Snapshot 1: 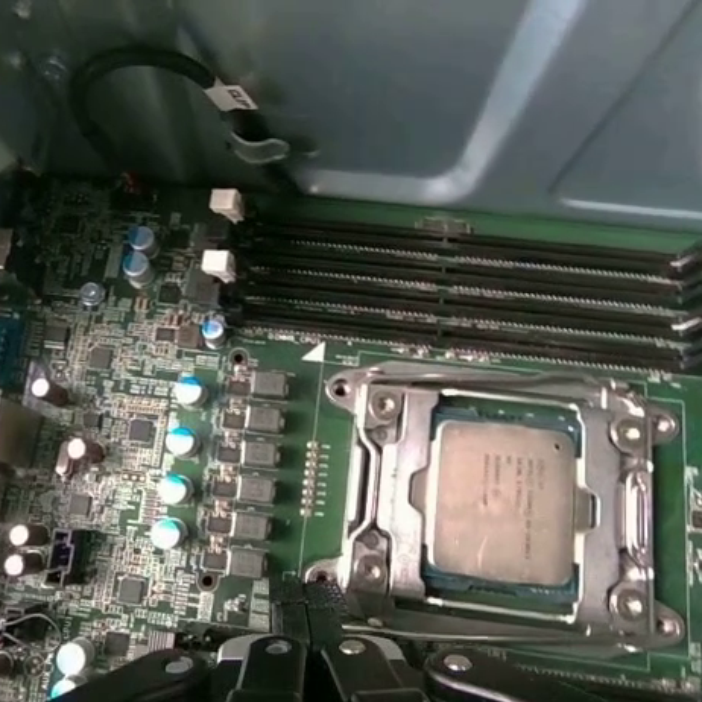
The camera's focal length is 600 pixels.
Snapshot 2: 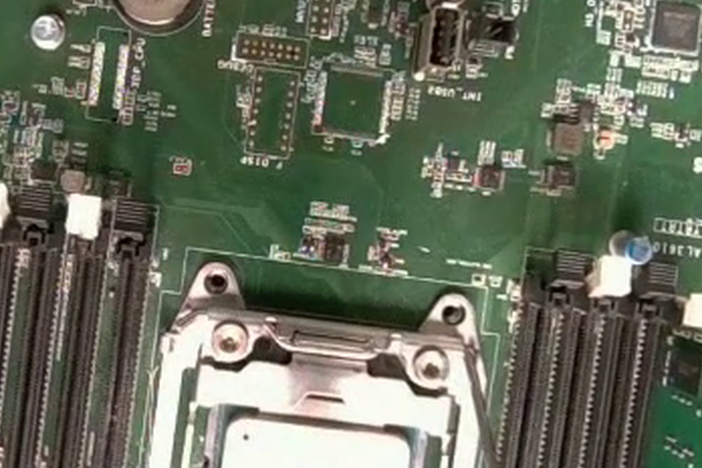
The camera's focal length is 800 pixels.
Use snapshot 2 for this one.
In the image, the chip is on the right.
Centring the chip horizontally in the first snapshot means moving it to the left.
